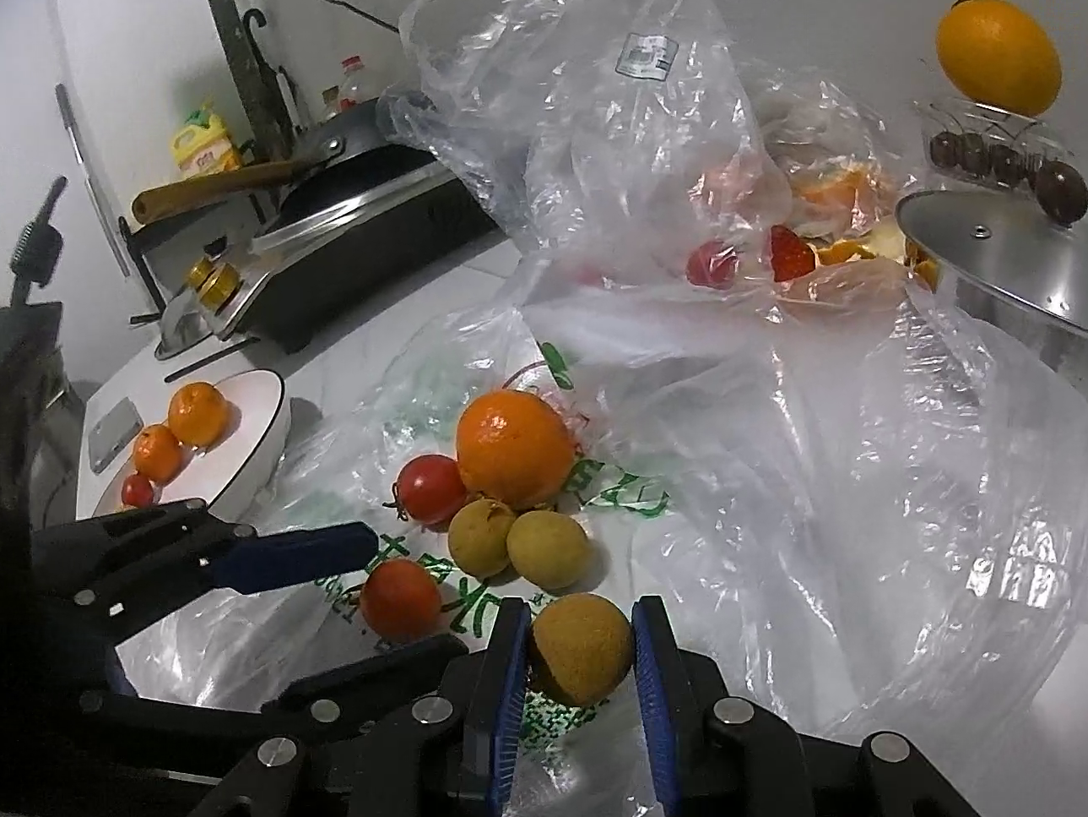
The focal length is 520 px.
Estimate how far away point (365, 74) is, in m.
0.60
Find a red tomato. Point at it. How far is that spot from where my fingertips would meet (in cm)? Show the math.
Where the fingertips would meet: at (583, 618), depth: about 12.9 cm
Red tomato: at (429, 488), depth: about 19.3 cm
Ahead = object depth - fingertip depth = 19.3 - 12.9 = 6.4 cm
Right of the fingertips: about -5.8 cm
Down from the fingertips: about -3.1 cm
Distance = sqrt(ahead^2 + right^2 + down^2) = sqrt(6.4^2 + (-5.8)^2 + (-3.1)^2) = 9.2 cm
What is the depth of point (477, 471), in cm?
18.1
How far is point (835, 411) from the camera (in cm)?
10.3
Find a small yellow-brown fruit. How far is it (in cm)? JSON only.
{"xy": [584, 637], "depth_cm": 10.8}
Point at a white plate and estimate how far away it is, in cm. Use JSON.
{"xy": [223, 461], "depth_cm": 27.5}
